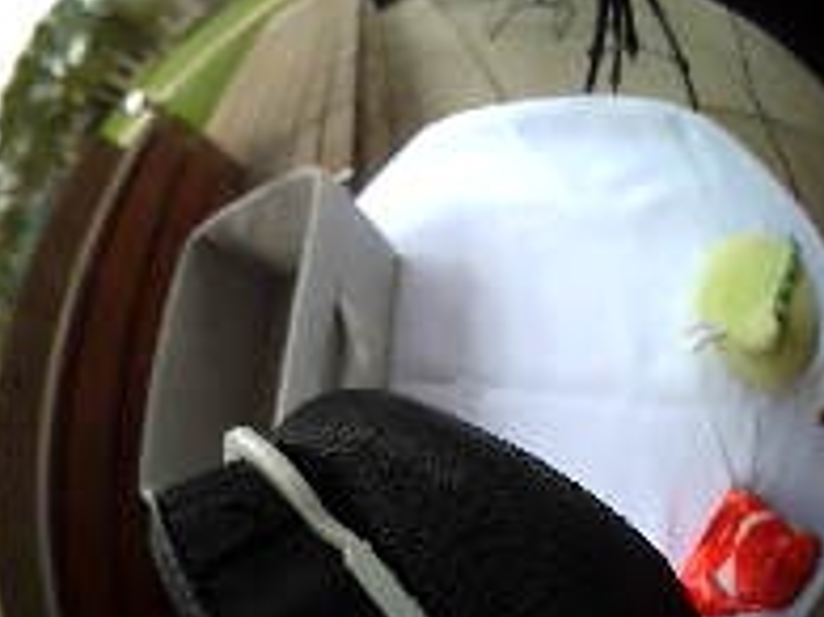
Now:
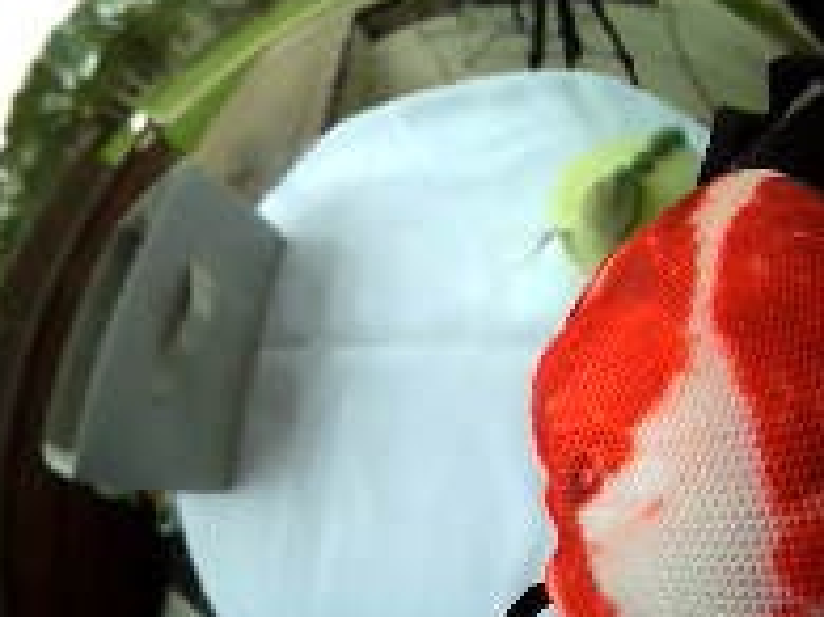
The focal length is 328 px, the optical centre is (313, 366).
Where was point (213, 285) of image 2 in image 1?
[359, 323]
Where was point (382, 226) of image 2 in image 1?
[517, 262]
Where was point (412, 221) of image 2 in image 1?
[547, 263]
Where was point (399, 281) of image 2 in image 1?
[541, 323]
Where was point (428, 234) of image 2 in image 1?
[565, 279]
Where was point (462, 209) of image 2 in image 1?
[594, 258]
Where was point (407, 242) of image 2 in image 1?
[545, 285]
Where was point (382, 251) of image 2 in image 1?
[521, 290]
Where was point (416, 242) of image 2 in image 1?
[554, 286]
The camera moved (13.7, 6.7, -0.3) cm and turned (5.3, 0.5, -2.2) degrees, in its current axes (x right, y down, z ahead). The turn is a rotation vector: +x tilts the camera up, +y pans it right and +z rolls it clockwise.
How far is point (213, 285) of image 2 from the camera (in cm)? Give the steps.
Same point in image 1: (359, 323)
Lens distortion: small
Corrected for the turn = (359, 323) rotated by (-5.3, -0.5, 2.2) degrees = (357, 355)
Shift in x = 357 - 213 = 144 px
Pixels from centre = 357 - 313 = 44 px
Depth = (focal length * move right - pixels from centre * move ahead) / shift = (328 * 13.7 - 44 * (-0.3)) / 144 = (4493.6 - (-13.2)) / 144 = 4506.8 / 144 = 31.3 cm
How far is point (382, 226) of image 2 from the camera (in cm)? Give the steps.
Same point in image 1: (517, 262)
Lens distortion: too large to triangulate
Estimated depth: about 29.9 cm
